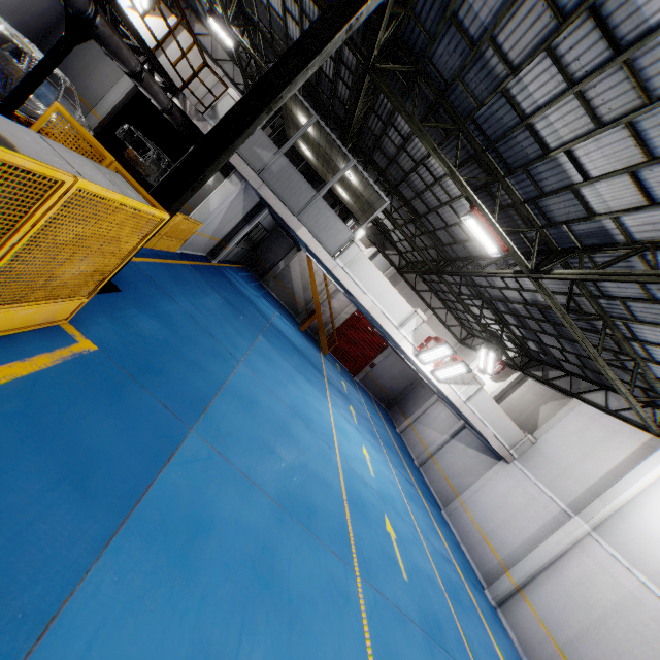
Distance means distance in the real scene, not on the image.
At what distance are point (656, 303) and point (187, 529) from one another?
37.8ft

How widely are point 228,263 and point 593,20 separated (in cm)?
1777

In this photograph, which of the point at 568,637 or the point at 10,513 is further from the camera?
the point at 568,637

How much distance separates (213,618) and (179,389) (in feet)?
11.7

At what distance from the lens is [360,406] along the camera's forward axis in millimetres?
19094

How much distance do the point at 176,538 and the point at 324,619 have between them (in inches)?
99.1

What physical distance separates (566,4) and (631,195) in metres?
3.83

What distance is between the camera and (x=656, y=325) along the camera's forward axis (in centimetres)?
908

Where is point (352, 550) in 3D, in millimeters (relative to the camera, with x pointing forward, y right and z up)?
(6586, 442, -4394)

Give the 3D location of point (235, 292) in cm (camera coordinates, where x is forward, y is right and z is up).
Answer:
(1548, -443, 177)

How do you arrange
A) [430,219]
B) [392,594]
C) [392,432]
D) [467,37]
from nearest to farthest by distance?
[392,594], [467,37], [430,219], [392,432]

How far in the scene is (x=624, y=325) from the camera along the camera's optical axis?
1017cm

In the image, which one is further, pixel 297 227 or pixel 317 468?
pixel 297 227

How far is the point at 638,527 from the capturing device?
1000 centimetres

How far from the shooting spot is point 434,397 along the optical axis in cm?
2303

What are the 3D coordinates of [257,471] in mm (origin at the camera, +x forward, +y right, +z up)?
(5996, -1321, -2576)

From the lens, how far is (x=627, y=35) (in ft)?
16.6

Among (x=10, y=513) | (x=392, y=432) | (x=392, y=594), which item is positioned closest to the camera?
(x=10, y=513)

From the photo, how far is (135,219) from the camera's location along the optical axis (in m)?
4.17

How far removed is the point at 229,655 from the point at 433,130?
42.3 ft

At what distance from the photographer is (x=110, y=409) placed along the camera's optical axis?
438 cm

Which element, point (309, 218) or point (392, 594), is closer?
point (392, 594)

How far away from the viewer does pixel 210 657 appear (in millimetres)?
3121
